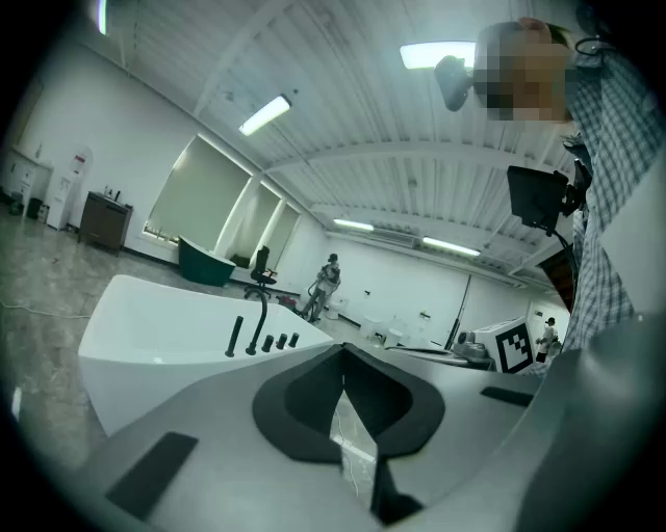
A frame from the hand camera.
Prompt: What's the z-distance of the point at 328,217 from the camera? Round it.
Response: 220 inches

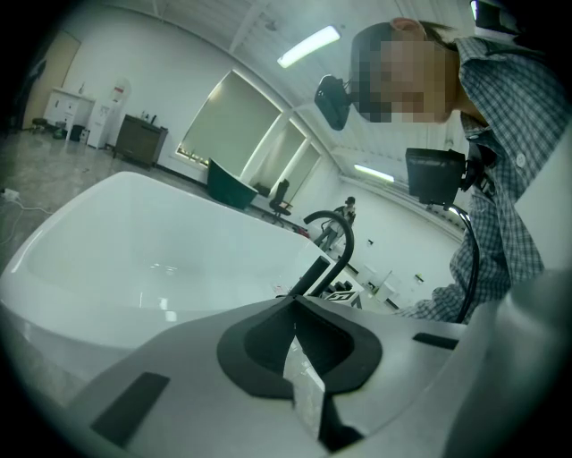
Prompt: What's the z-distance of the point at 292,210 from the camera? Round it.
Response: 192 inches

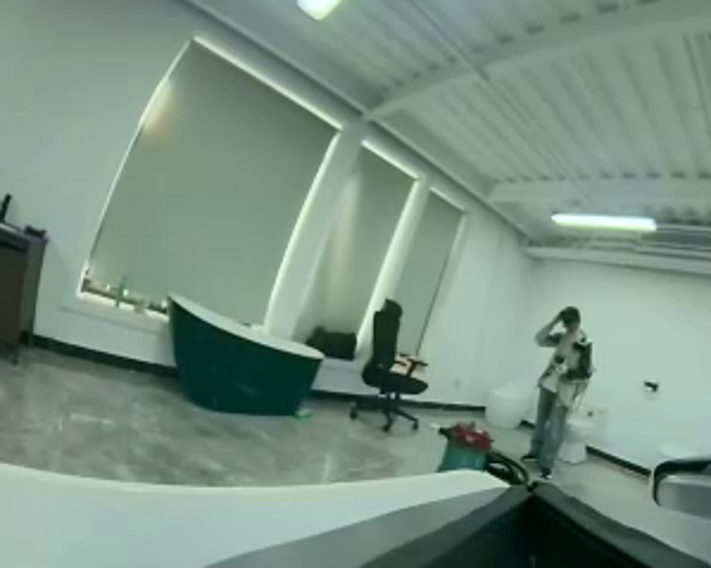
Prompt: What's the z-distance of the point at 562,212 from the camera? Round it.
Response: 153 inches

